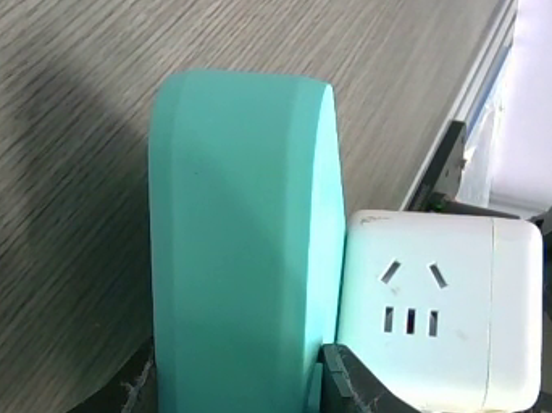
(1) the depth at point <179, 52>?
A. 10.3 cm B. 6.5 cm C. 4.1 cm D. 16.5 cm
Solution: D
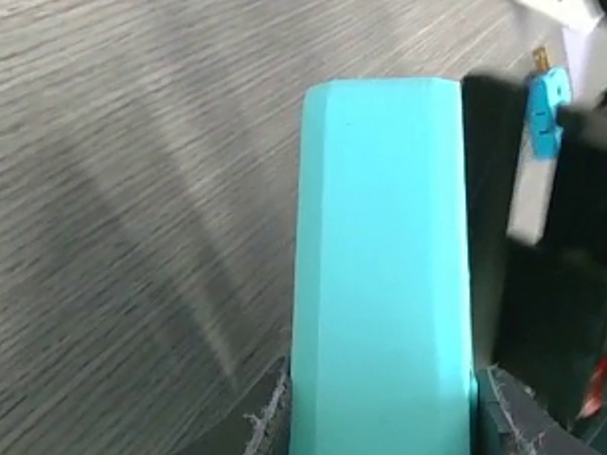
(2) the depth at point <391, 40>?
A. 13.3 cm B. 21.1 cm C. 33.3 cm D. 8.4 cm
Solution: C
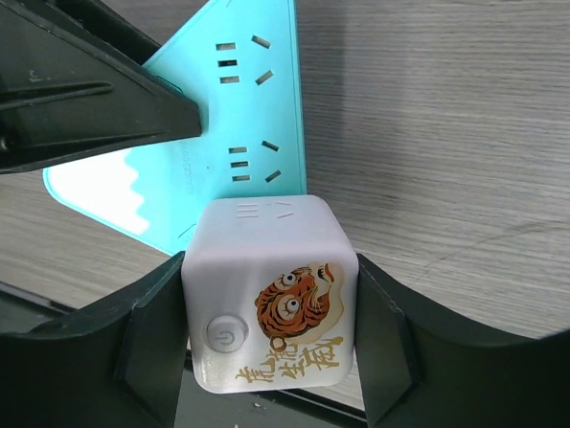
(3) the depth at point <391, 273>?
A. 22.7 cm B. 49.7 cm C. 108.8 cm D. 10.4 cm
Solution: A
